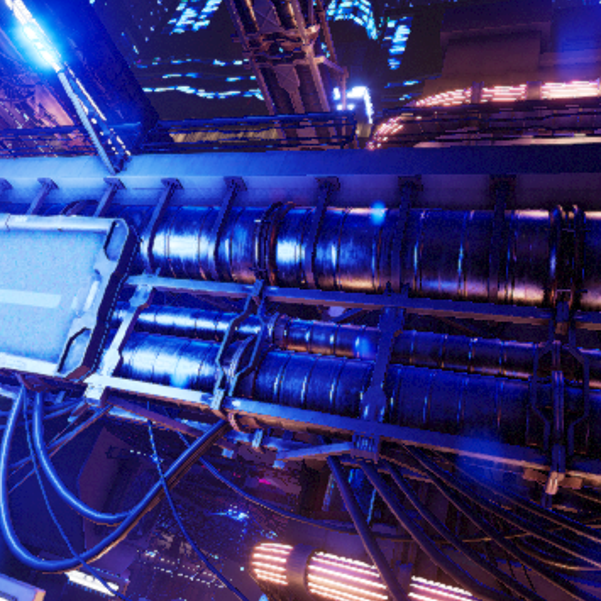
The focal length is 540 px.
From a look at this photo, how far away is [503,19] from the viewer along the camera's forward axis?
21.1 m

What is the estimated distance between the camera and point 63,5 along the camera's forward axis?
4509cm

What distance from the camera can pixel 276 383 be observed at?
29.9 feet

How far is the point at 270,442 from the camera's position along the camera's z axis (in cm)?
1037

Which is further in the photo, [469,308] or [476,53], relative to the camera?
[476,53]

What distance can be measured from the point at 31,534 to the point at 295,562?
24242mm

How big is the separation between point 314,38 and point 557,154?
12.1 meters

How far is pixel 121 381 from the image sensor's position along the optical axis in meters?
9.67

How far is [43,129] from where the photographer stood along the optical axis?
1393 cm

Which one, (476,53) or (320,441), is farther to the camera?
(476,53)

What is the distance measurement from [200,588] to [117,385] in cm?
6610

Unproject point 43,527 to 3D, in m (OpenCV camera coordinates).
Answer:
(-13.60, 11.89, 28.80)

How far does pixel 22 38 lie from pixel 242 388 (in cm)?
4584

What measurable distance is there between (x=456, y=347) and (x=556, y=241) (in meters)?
2.38

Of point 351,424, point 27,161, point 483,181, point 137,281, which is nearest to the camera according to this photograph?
point 351,424

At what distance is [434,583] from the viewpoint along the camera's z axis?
10.1m

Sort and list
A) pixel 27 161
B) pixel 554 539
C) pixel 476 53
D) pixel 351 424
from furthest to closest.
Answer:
pixel 476 53
pixel 27 161
pixel 351 424
pixel 554 539

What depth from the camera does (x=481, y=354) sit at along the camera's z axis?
9169 mm

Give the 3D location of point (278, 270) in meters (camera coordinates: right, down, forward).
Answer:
(-0.42, -0.58, 9.95)

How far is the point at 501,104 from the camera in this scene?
32.1ft

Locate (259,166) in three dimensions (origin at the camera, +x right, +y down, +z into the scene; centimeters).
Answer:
(-81, -265, 1054)

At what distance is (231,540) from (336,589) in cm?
3937

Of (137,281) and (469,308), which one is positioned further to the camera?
(137,281)
